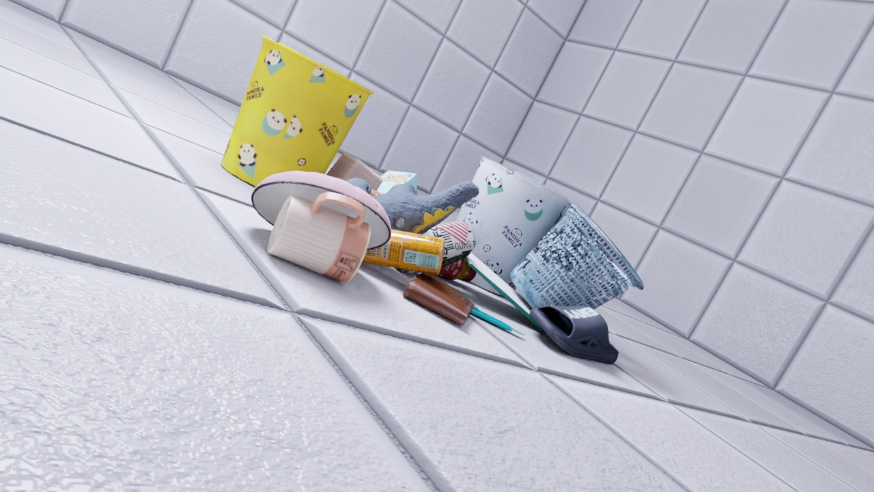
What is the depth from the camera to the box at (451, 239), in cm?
111.5
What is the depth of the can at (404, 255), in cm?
95.7
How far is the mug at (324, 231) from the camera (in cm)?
77.8
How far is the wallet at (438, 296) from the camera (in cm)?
94.7
